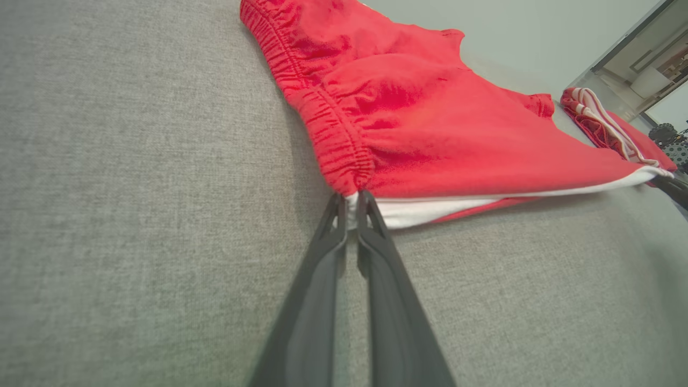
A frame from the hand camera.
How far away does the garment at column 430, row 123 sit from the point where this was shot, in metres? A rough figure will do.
0.17m
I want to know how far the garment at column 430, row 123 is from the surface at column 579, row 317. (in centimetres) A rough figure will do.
15cm
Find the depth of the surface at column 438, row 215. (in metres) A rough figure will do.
0.14m
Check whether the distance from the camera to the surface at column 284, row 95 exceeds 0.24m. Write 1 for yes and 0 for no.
0
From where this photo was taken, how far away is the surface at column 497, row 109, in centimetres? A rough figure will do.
22cm
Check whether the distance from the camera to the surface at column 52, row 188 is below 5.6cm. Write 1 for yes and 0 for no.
0
